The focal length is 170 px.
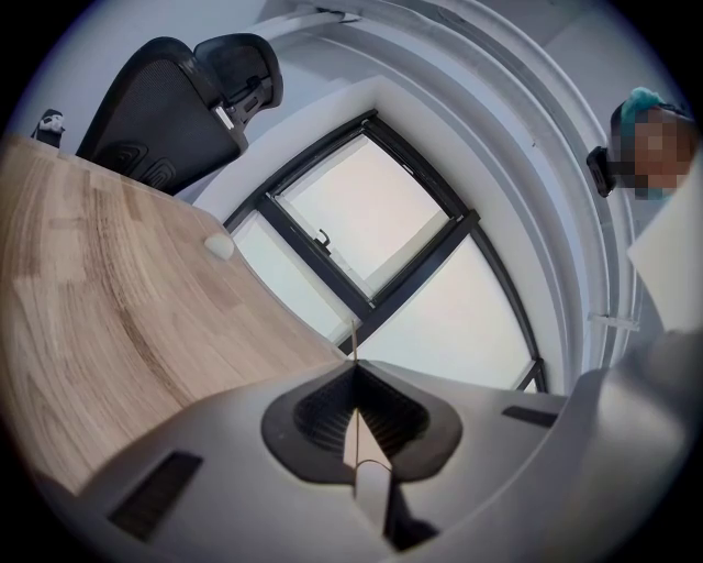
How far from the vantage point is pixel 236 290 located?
30.2 centimetres

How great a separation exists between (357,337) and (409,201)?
78.4cm

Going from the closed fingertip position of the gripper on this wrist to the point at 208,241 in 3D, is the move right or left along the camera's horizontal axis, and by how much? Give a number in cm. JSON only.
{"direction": "left", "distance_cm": 33.2}

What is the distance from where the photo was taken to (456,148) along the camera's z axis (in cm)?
59.9

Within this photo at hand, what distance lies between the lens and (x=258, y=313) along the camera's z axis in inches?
12.37

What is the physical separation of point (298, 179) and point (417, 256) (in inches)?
29.71

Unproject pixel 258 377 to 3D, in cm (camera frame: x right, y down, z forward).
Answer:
(-13.1, 13.6, 19.5)

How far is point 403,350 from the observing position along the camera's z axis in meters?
0.908

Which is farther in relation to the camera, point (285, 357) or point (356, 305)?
point (356, 305)

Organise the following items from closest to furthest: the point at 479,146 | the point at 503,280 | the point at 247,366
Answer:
the point at 247,366
the point at 479,146
the point at 503,280

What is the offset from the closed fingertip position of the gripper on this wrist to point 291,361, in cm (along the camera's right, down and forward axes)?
(-12.3, 10.0, 17.9)

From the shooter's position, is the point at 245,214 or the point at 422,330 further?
the point at 422,330

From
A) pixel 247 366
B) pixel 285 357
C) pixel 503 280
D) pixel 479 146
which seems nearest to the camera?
pixel 247 366

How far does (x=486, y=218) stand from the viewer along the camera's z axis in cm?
76.7

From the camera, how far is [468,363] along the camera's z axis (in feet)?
3.150

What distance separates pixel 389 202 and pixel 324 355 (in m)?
0.813

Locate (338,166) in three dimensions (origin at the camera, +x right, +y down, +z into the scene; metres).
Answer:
(-0.072, -0.635, 0.810)

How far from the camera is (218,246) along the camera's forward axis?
317mm

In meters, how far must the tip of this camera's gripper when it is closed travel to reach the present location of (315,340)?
0.374

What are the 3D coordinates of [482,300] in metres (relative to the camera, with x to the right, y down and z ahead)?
(0.879, 0.132, 0.941)

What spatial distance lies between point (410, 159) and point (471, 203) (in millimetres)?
435

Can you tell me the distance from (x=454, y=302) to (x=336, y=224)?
83.2cm

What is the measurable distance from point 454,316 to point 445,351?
0.236m

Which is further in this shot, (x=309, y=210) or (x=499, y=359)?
(x=499, y=359)

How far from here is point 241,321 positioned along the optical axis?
251 mm

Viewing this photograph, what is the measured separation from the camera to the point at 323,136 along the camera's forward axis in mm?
701

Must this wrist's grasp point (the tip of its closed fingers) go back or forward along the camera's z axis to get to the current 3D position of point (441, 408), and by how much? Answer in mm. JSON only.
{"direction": "back", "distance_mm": 65}
